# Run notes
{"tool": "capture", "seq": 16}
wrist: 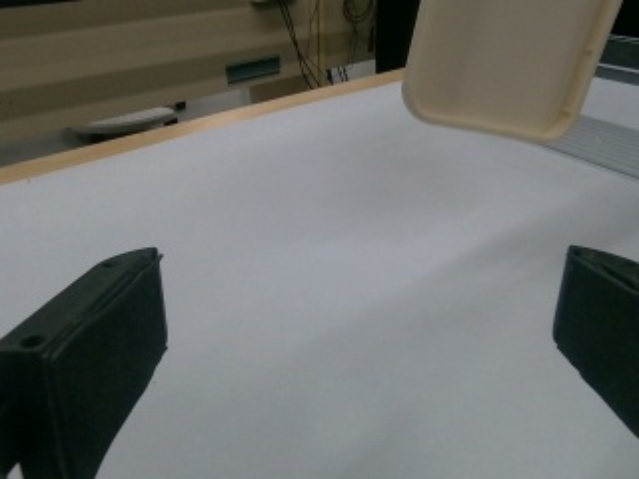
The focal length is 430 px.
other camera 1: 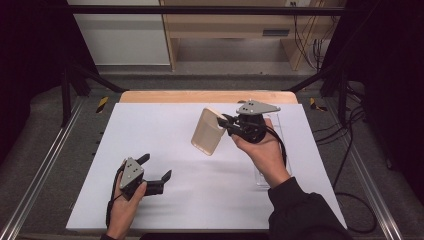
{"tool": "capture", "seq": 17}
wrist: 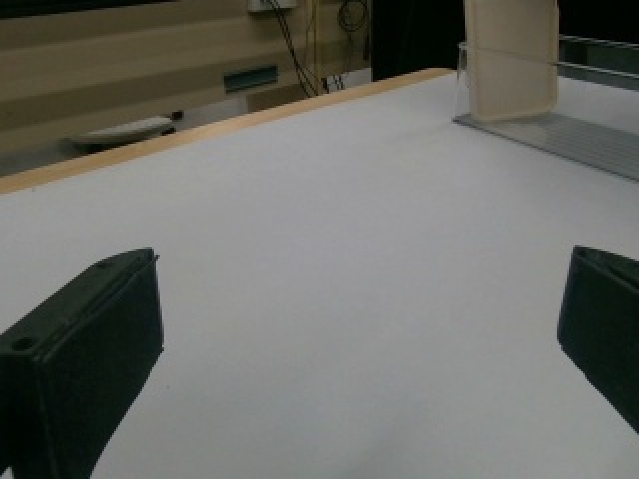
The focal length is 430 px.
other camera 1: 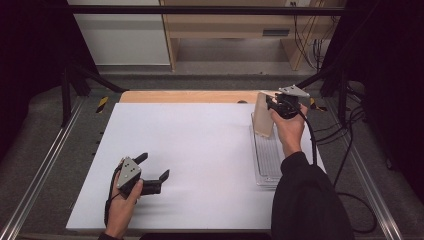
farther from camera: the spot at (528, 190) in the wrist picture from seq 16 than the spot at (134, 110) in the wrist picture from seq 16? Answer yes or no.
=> No
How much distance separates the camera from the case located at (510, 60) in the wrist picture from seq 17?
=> Close to 15.3 in.
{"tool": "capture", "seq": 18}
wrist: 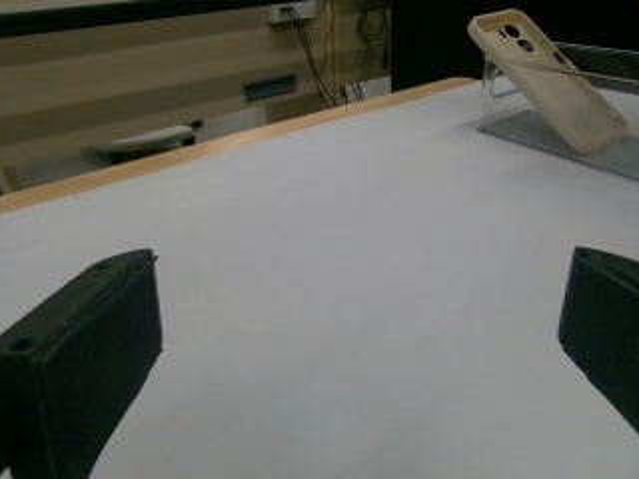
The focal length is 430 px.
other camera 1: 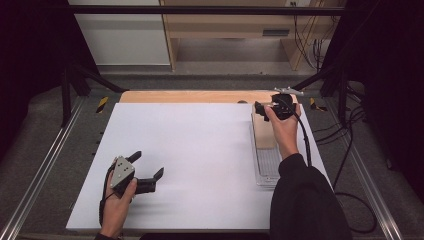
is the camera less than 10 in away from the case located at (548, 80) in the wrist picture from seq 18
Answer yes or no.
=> No
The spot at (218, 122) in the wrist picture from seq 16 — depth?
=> 19.5 in, roughly.
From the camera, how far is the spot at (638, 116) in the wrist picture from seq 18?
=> Its depth is about 17.5 in.
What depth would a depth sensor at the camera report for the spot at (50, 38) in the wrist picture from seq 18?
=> The spot at (50, 38) in the wrist picture from seq 18 sits about 44.2 in away.
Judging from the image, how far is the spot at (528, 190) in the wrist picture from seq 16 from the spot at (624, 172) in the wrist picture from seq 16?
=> ~3.3 in
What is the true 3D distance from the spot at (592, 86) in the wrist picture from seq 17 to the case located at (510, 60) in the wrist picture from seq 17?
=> About 3.4 in, straight-line.
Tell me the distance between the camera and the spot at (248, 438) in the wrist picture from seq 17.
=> Looks like 6.5 in.
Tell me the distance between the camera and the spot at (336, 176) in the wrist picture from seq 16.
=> Around 13.2 in.
